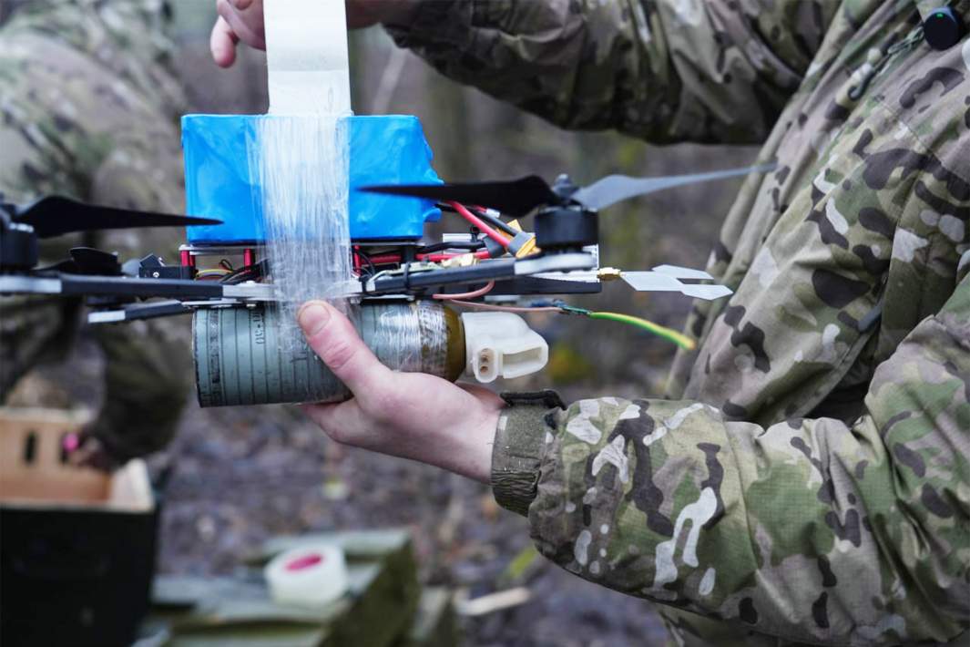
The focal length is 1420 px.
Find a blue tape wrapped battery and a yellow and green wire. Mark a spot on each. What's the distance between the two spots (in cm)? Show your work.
Blue tape wrapped battery: pixel (243, 194), depth ≈ 87.1 cm
Yellow and green wire: pixel (638, 324), depth ≈ 92.7 cm
Gap across the image ≈ 26.0 cm
Depth gap = 92.7 - 87.1 = 5.6 cm
Total distance = √(gap across the image² + depth gap²) = √(26.0² + 5.6²) = 26.6 cm
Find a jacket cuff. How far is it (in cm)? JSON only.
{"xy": [521, 447], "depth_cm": 82.9}
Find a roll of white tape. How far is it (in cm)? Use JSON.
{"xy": [308, 575], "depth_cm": 168.1}
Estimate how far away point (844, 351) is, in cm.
87.6
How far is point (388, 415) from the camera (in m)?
0.82
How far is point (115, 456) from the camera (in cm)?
191.4
